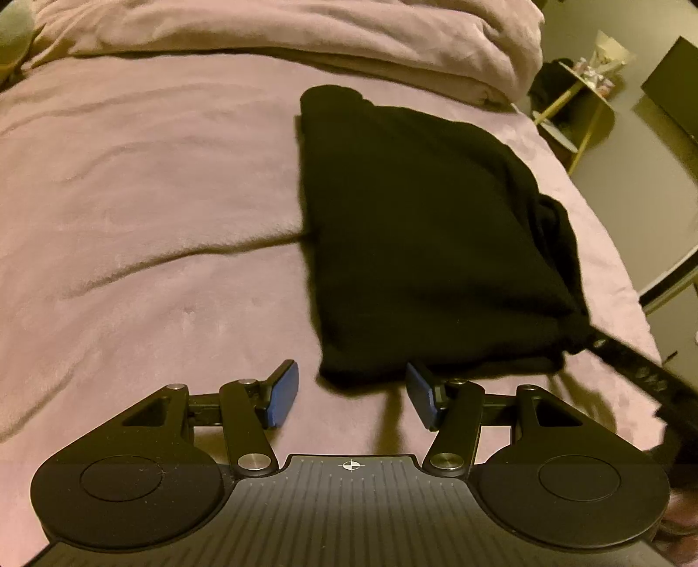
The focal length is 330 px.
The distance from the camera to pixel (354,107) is 257 millimetres.
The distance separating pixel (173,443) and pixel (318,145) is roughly 227 millimetres.
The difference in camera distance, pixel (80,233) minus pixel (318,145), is -75 millimetres.
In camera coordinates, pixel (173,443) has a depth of 60 millimetres.
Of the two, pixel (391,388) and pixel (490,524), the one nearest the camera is pixel (490,524).
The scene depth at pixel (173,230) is 182 millimetres.
